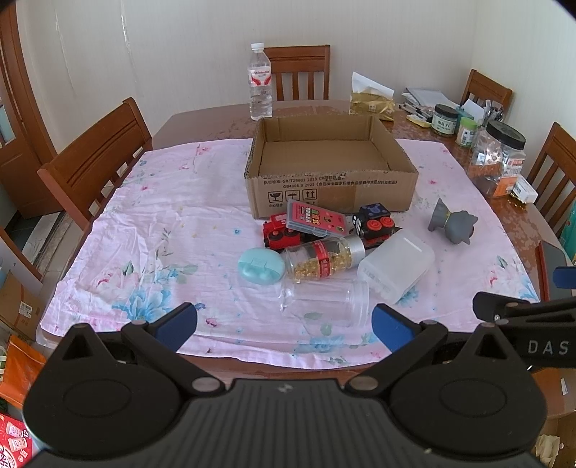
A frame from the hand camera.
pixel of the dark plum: Not found
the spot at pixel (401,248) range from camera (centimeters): 31
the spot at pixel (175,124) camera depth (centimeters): 74
